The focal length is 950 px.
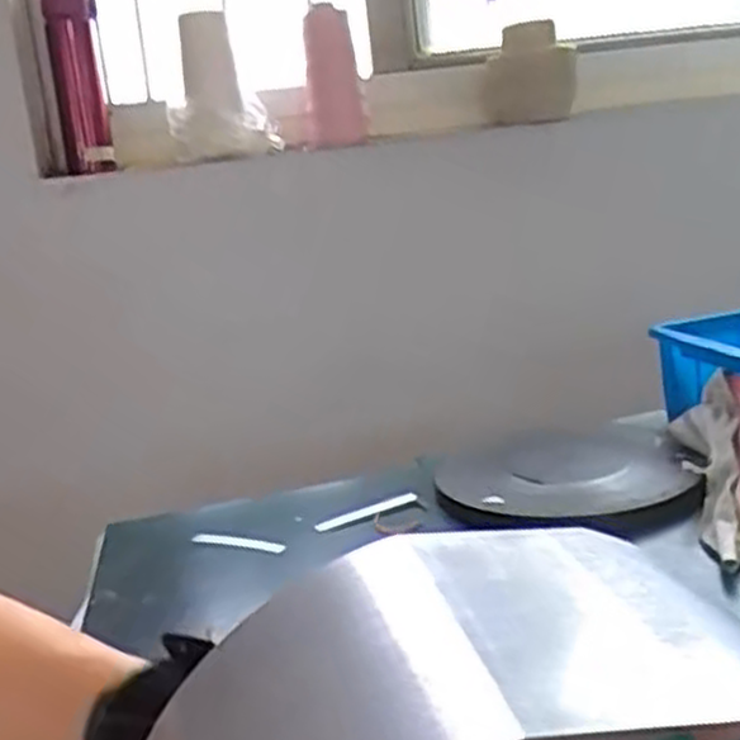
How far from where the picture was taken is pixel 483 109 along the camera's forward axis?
117.1 cm

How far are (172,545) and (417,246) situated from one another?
0.599 meters

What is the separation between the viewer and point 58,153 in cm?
107.4

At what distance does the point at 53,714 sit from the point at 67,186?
2.897ft

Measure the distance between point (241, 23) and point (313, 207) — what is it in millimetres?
283

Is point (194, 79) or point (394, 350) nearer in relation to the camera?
point (194, 79)

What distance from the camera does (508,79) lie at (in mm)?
1143

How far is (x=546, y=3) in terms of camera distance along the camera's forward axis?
1071 millimetres

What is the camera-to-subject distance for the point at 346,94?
1078mm

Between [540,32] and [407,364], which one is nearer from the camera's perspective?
[540,32]

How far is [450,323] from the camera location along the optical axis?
46.74 inches

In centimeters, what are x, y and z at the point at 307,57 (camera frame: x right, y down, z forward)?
(-7.2, -35.7, 107.0)

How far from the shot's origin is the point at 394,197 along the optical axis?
45.05 inches

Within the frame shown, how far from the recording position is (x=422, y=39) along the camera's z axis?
115.8 centimetres

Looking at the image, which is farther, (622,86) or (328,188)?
(622,86)

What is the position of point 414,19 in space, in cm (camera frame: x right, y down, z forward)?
(5.5, -43.1, 114.8)

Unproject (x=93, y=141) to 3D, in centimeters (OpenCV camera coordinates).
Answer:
(-30.9, -25.5, 105.1)

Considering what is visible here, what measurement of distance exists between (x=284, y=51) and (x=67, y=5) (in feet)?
0.789

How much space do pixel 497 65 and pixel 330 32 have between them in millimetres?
214

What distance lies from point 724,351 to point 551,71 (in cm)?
53.2

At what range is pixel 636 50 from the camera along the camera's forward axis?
1.225 meters
